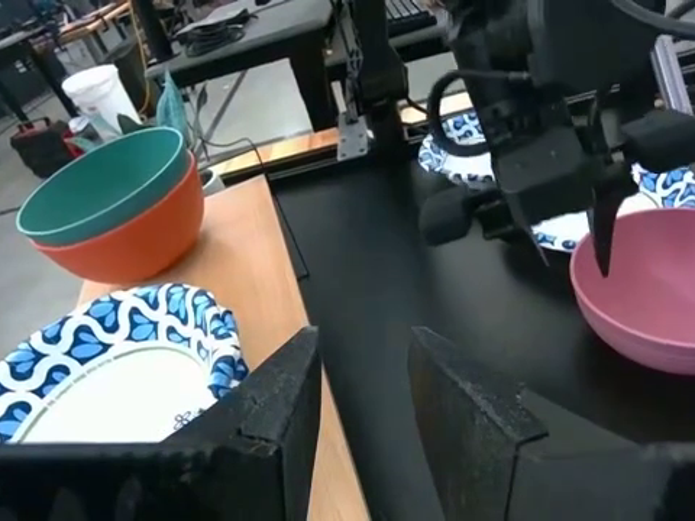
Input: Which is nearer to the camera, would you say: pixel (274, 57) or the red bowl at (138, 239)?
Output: The red bowl at (138, 239).
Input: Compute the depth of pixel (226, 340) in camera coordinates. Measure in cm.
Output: Approx. 24.2 centimeters.
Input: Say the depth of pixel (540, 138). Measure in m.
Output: Approx. 0.301 meters.
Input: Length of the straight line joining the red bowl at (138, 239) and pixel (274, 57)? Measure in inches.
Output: Approx. 33.8 inches.
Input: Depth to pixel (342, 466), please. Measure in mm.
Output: Approx. 231 millimeters.
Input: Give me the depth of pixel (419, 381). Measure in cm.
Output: Approx. 9.6 centimeters.
